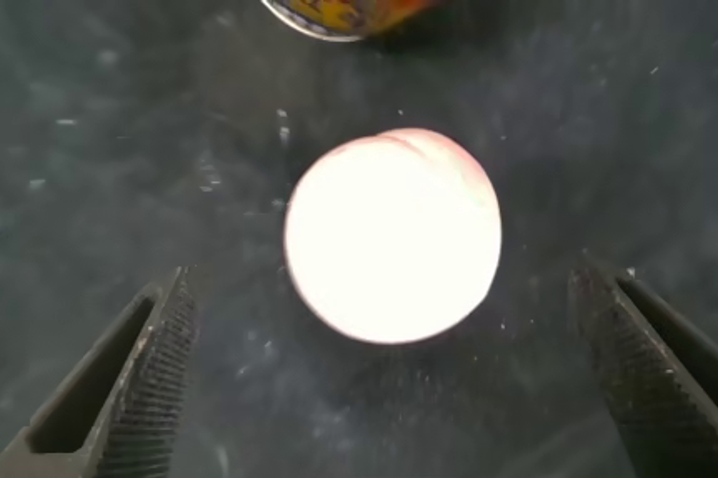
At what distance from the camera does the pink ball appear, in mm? 161 millimetres
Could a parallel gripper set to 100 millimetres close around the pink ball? Yes
